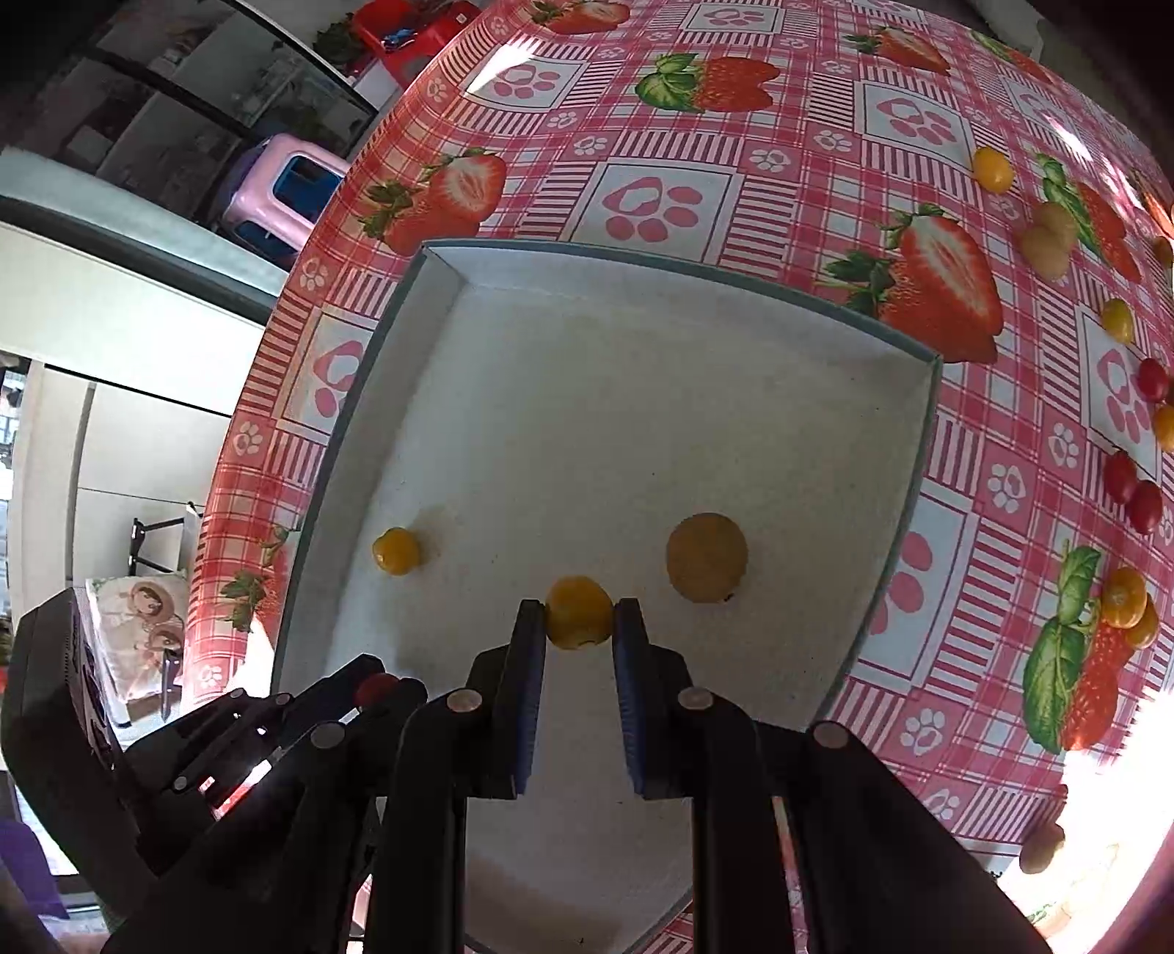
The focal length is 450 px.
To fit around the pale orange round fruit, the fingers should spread 2.4 centimeters.
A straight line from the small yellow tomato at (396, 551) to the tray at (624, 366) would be 11.8 centimeters long.
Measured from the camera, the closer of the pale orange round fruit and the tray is the pale orange round fruit.
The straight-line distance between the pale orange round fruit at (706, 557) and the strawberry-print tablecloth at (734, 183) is 16.8 centimeters.
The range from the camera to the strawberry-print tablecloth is 16.0 centimeters.
